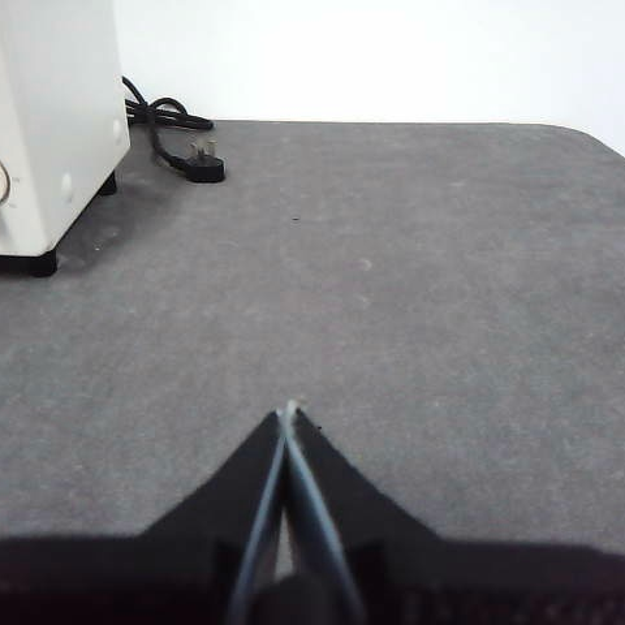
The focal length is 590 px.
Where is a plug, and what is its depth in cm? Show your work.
Position in the image: (203, 168)
Edges: (185, 162), (223, 162)
Size in the image = 223 - 185 = 38 px
Actual size ≈ 3.6 cm
Depth = focal length × actual size / size in the image = 590 × 3.6 / 38 = 55.9 cm
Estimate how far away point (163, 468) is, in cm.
26.7
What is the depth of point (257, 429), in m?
0.115
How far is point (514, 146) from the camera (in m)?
0.665
